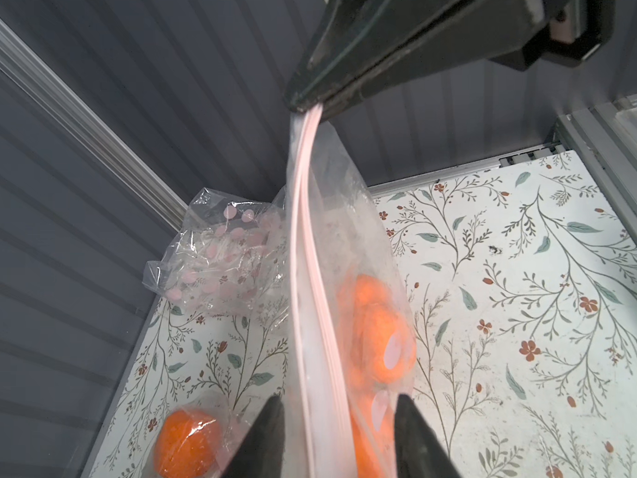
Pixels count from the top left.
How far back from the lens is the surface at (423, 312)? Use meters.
0.378 m or so.
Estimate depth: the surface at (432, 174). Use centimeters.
Close to 54.5 cm.
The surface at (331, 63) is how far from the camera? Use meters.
Looks like 0.100 m.
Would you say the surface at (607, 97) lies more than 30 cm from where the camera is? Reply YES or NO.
YES
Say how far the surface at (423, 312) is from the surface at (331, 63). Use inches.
Close to 13.2 in.
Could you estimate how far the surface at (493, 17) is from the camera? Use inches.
The camera is 3.5 in from the surface at (493, 17).
